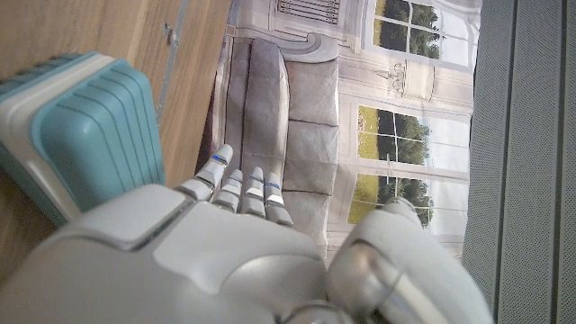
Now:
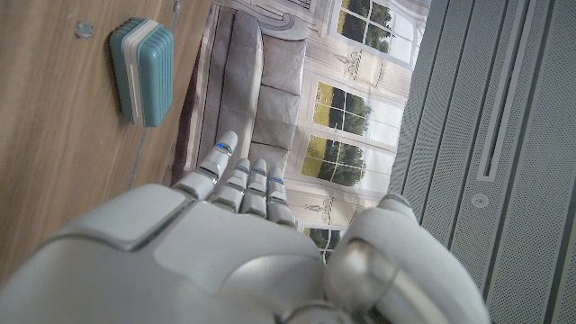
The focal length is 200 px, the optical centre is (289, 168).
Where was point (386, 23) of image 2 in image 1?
[432, 24]
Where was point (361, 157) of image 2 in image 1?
[426, 193]
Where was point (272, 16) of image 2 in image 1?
[294, 39]
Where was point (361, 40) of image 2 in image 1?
[404, 49]
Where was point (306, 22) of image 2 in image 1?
[335, 39]
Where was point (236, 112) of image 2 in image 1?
[261, 156]
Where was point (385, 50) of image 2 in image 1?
[436, 56]
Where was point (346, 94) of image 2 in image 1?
[395, 116]
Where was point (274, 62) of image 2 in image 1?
[303, 91]
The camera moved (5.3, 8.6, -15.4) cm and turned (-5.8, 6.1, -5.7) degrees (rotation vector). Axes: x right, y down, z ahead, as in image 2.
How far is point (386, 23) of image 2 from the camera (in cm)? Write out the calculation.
Same point in image 1: (432, 24)
Lens distortion: small, but non-square pixels can throw off triangulation
Depth by eye ≈ 83.5 cm
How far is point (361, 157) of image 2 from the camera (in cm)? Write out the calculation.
Same point in image 1: (426, 193)
Lens distortion: small
With the camera's turn undone = (426, 193) rotated by (5.8, -6.1, 5.7) degrees = (394, 183)
Disparity in x = 394 - 361 = 33 px
Pixels from centre = 394 - 289 = 105 px
Depth = (focal length * move right - pixels from centre * move ahead) / disparity = (200 * 5.3 - 105 * (-15.4)) / 33 = (1060 - (-1617)) / 33 = 2677 / 33 = 81.1 cm
